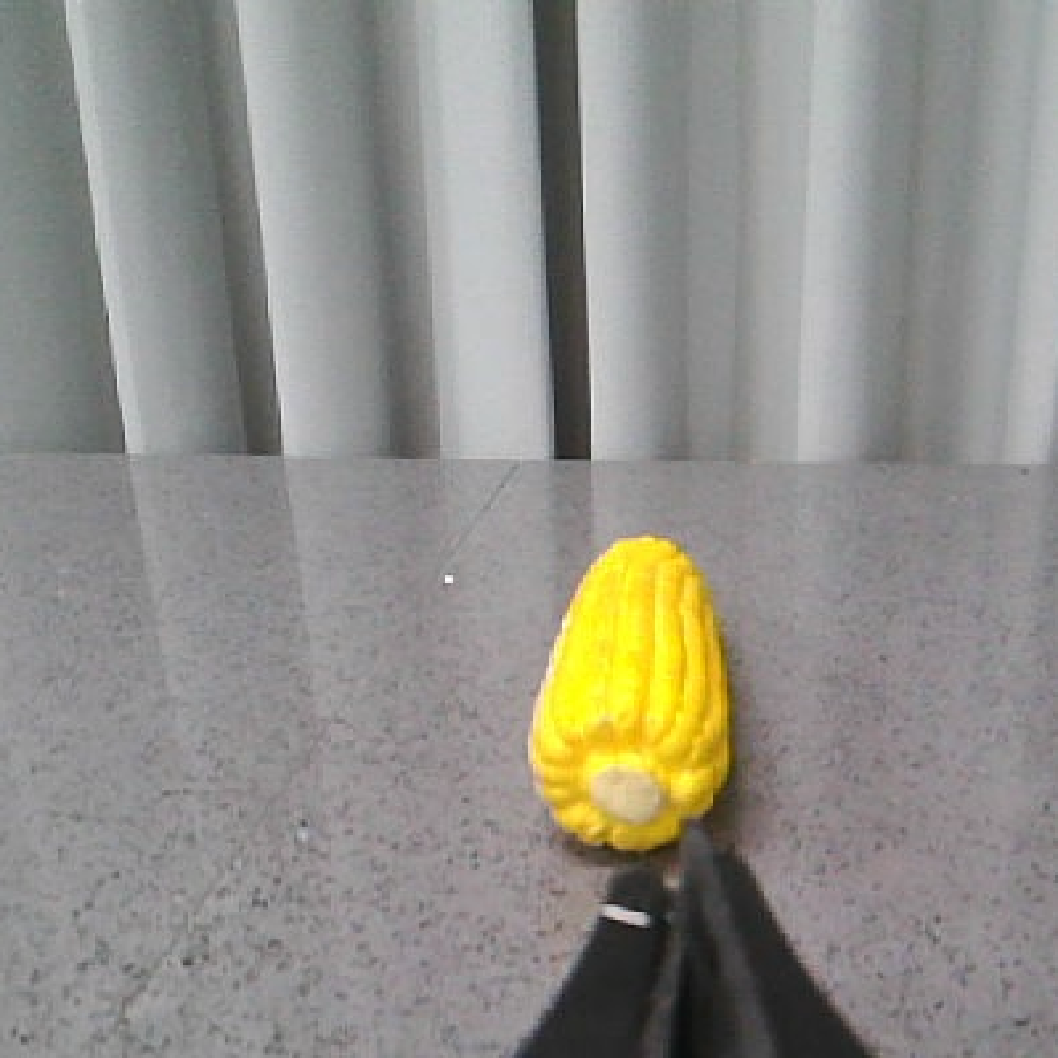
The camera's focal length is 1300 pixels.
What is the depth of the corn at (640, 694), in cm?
33.5
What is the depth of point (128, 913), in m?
0.308
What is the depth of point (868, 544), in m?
0.577
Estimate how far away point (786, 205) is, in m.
0.667
